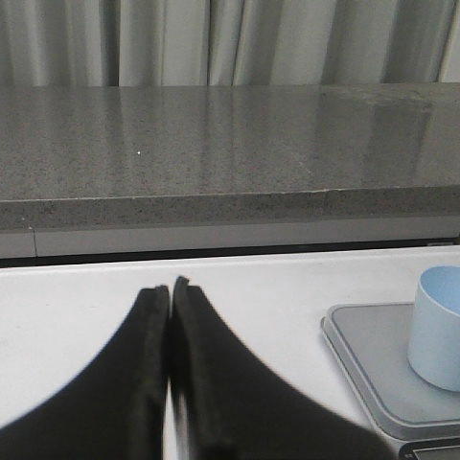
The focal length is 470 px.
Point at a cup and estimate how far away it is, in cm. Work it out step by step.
Location: (442, 339)
Edges: (441, 266), (441, 387)
Apparent size = 387 - 266 = 121 px
Actual size ≈ 10.0 cm
Depth = focal length · actual size / apparent size = 470 · 10.0 / 121 = 38.8 cm
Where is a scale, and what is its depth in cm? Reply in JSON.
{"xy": [427, 421], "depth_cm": 36.7}
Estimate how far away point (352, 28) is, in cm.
118.7
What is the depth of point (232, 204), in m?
0.597
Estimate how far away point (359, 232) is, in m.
0.654
